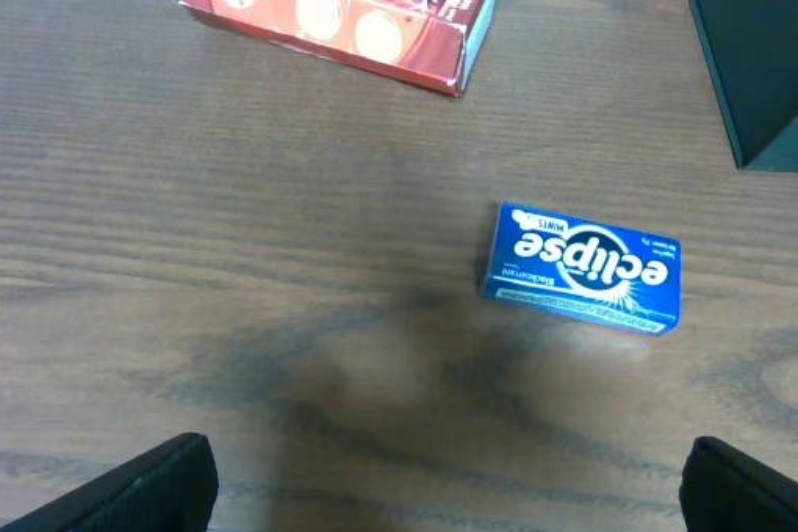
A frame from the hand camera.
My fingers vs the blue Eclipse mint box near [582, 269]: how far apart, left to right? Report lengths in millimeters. Roughly 54 mm to the right for the blue Eclipse mint box near [582, 269].
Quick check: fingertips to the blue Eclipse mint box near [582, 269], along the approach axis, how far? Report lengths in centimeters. Roughly 11.0 cm ahead of the tips.
